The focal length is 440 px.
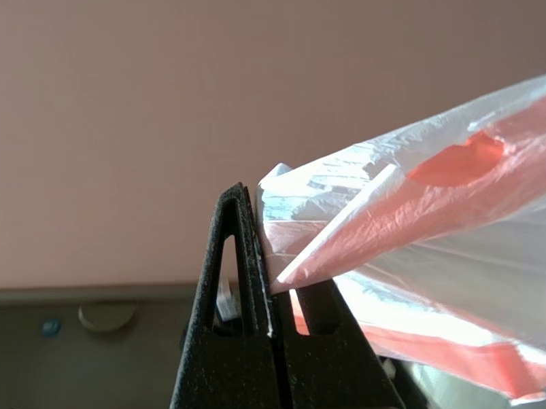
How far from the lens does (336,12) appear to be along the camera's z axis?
68.8 cm

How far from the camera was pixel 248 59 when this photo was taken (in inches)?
26.76

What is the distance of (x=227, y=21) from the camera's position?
654 millimetres

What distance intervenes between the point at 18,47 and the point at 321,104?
0.470 m

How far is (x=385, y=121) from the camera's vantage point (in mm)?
770

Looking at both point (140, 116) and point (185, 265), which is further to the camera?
point (185, 265)

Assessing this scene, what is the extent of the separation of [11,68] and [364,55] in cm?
54.4

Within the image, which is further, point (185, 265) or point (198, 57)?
point (185, 265)

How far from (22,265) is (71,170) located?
0.208 metres

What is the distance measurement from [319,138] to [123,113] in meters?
0.324

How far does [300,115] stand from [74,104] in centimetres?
36.0

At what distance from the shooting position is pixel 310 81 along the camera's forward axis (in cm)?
71.2

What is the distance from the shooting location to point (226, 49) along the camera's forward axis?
66.7 centimetres

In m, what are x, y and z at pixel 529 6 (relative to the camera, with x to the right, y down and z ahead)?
(0.410, -0.320, 0.765)

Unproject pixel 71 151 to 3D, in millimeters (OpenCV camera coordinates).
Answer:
(-326, -86, 673)

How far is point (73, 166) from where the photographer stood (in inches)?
26.88

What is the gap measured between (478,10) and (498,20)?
41 mm

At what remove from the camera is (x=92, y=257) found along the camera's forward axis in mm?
754

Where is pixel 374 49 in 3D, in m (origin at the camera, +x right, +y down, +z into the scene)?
(0.158, -0.245, 0.722)

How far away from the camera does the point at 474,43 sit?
763 millimetres
